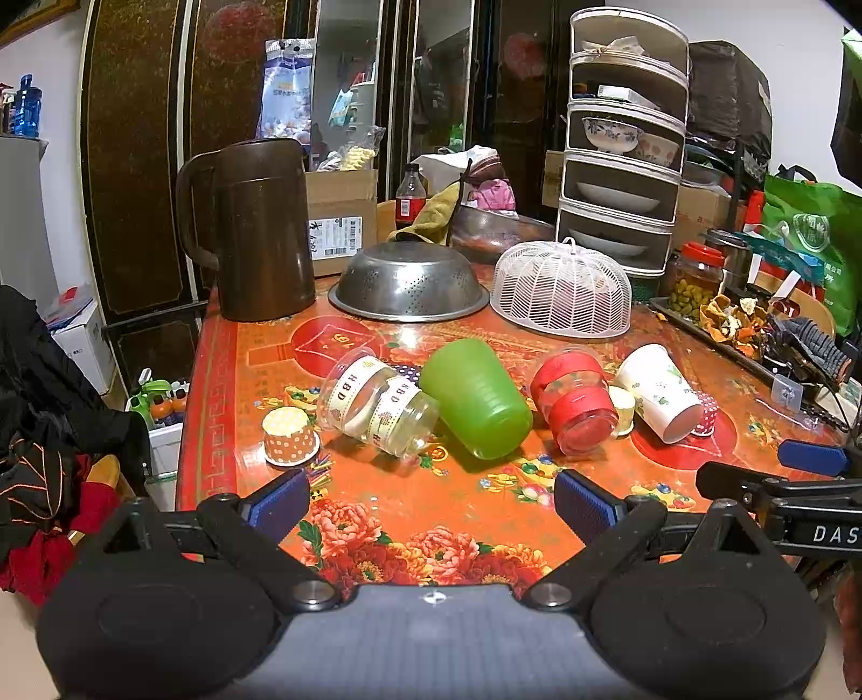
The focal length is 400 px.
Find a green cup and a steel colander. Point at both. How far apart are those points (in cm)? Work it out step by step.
Green cup: at (483, 407), depth ≈ 28.8 cm
Steel colander: at (405, 280), depth ≈ 54.6 cm
Offset in the image plane ≈ 17.4 cm
Depth offset = 54.6 - 28.8 = 25.8 cm
Distance = √(offset in the image plane² + depth offset²) = √(17.4² + 25.8²) = 31.1 cm
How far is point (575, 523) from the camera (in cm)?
12.3
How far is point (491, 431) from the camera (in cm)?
28.7
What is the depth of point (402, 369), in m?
0.37
